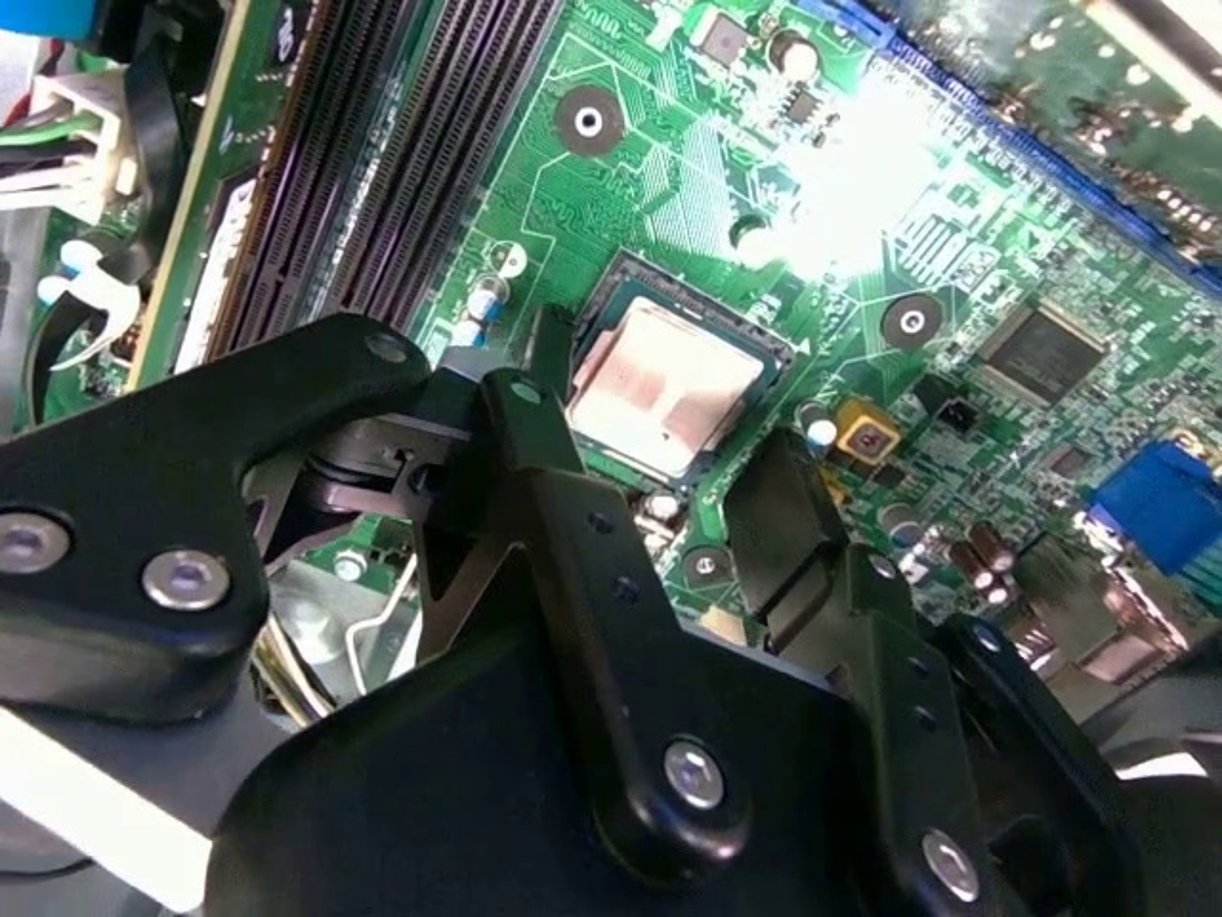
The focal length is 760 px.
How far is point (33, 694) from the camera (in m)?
0.059
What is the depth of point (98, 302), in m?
0.136
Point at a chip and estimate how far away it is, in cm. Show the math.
Position in the image: (1037, 354)
Edges: (1017, 392), (1066, 319)
Size in pixels = sqrt((1066 - 1017)**2 + (392 - 319)**2) = 88 px
Actual size ~ 1.7 cm
Distance from the camera = focal length * actual size / size in pixels = 760 * 1.7 / 88 = 14.7 cm
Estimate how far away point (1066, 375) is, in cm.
15.9
